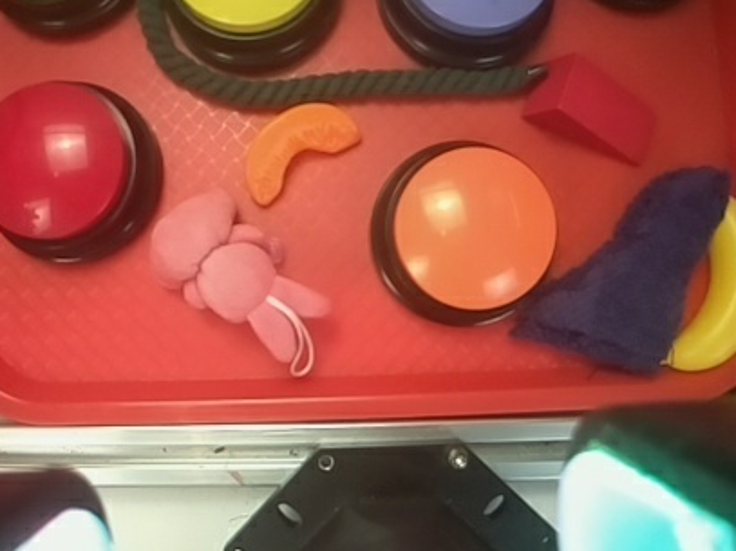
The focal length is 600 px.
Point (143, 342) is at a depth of 27.6 cm.
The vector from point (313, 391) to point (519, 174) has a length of 13.3 cm.
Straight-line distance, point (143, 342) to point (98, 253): 4.6 cm.
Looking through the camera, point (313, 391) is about 27.3 cm away.
